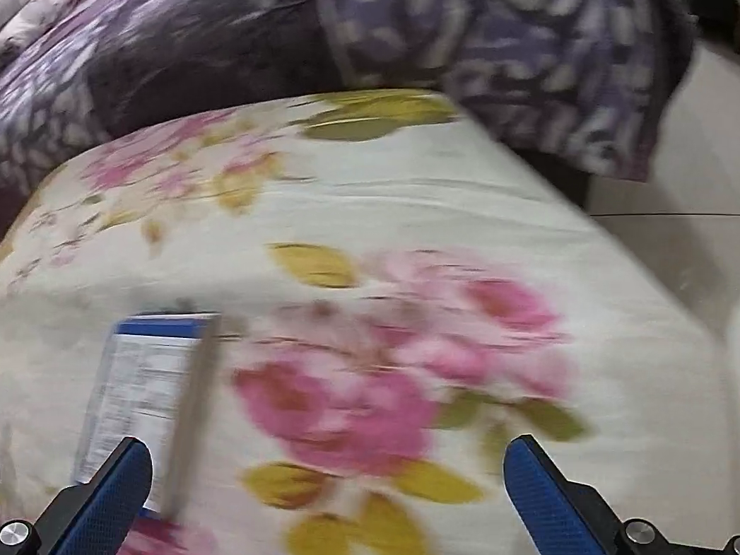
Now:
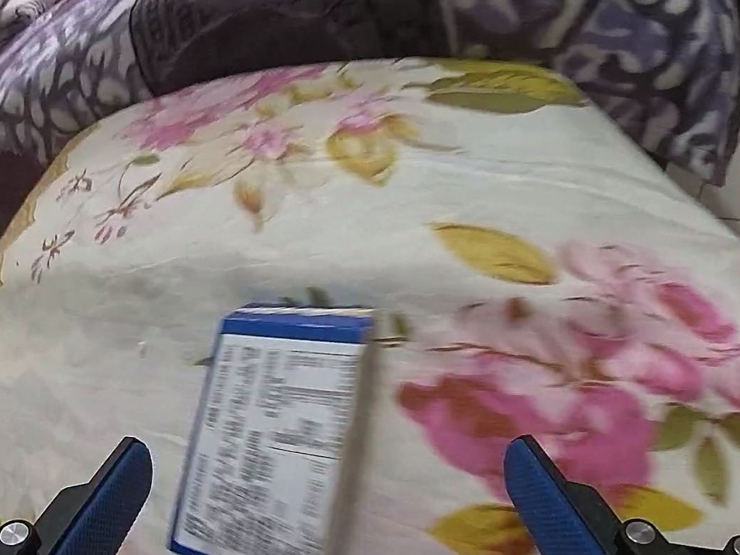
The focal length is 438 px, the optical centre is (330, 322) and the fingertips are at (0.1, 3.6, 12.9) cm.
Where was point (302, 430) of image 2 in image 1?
[155, 399]
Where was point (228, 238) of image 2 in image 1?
[135, 263]
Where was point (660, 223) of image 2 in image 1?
[497, 224]
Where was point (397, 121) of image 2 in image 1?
[272, 157]
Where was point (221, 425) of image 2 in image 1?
[107, 397]
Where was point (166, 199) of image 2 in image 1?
[102, 232]
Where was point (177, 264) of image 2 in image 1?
[101, 284]
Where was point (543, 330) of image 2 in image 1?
[341, 325]
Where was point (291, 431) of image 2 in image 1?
[148, 400]
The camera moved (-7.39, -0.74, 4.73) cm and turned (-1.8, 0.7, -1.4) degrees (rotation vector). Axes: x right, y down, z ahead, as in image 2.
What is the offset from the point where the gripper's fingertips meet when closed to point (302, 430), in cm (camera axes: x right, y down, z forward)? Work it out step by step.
In image 1: (155, 399)
Lens distortion: too large to triangulate
Depth ~ 13.7 cm
Right of the camera = (x - centre x) * depth / focal length = (302 - 330) * 13.7 / 438 = -0.9 cm
Down from the camera = (y - centre y) * depth / focal length = (430 - 322) * 13.7 / 438 = 3.4 cm
From the fingertips = (right, down, depth) - fingertips = (-0.9, 3.4, 13.7) - (0.1, 3.6, 12.9) = (-1.0, -0.2, 0.8) cm
Between the fingers? maybe
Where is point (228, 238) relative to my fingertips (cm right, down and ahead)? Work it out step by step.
In image 1: (135, 263)
Lens distortion: too large to triangulate
Depth ~ 19.8 cm
Right of the camera ~ -4.8 cm
Down from the camera ~ -3.9 cm
From the fingertips = (right, down, depth) - fingertips = (-4.8, -3.9, 19.8) - (0.1, 3.6, 12.9) = (-4.9, -7.5, 6.9) cm
Between the fingers? no
